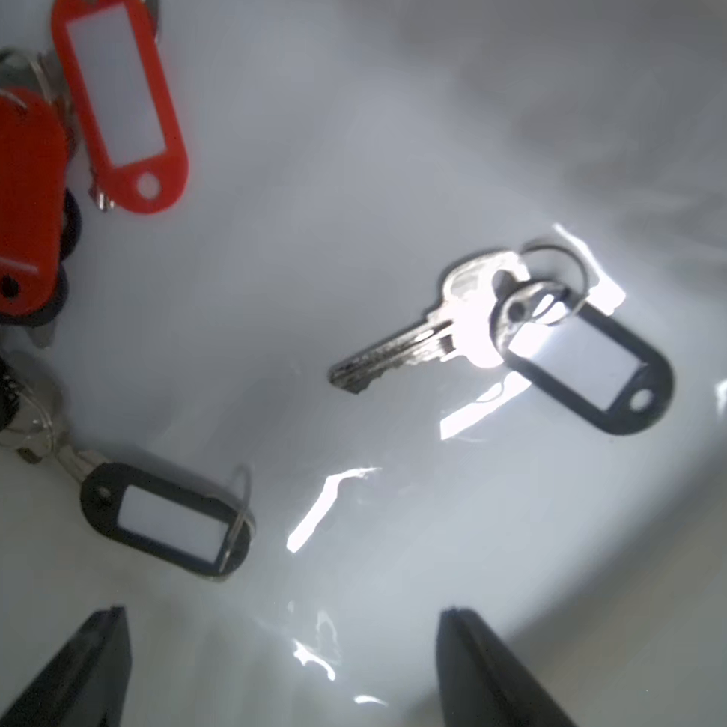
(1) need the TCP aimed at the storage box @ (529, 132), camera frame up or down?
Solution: up
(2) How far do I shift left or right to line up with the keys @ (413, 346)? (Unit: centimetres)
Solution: right: 3.0
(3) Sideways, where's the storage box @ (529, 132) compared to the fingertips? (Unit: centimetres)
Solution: right: 5.4
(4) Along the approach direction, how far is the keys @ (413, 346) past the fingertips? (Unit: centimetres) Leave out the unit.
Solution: 5.4
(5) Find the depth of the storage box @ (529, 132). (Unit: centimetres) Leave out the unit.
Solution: 11.6
